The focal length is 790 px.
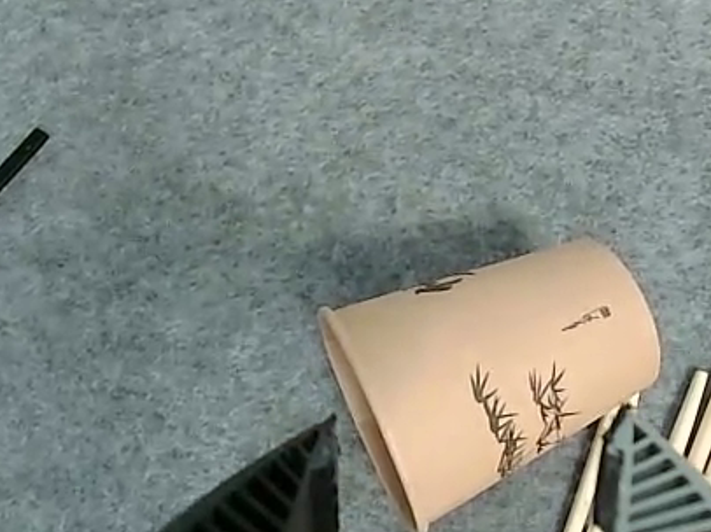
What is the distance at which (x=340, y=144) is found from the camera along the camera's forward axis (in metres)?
0.321

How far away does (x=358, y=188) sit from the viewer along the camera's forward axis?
1.026ft

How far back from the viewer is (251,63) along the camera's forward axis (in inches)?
13.52

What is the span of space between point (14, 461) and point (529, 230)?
0.677ft

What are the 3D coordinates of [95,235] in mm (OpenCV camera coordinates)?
(-103, -12, 320)

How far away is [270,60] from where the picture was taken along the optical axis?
0.343 m

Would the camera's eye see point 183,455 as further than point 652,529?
Yes

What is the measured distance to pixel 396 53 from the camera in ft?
1.101

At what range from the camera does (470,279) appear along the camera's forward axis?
23.6 centimetres

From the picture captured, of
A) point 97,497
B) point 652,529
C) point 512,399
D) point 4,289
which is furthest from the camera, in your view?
point 4,289

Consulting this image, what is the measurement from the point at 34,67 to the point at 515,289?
244mm

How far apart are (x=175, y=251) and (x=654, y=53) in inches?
8.05

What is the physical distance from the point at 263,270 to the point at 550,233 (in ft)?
0.358

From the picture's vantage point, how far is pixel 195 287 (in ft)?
1.000

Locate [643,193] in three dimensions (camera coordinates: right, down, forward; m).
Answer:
(0.108, -0.027, 0.296)

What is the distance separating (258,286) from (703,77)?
0.191 m

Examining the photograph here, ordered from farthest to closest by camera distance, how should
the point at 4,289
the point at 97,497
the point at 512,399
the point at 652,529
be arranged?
the point at 4,289, the point at 97,497, the point at 512,399, the point at 652,529

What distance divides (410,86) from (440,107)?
0.016m

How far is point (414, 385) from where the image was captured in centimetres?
20.8

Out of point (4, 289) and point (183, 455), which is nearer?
point (183, 455)

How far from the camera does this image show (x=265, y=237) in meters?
0.309

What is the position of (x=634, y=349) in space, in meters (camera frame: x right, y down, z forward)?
(0.081, 0.024, 0.226)
